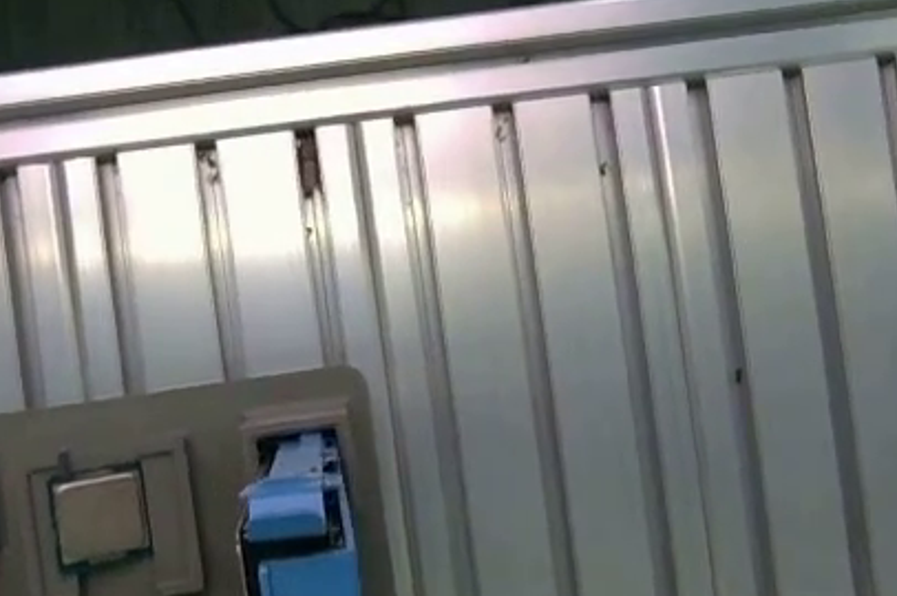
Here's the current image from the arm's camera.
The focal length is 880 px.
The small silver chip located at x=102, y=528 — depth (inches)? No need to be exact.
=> 13
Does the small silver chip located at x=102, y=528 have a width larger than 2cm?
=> Yes
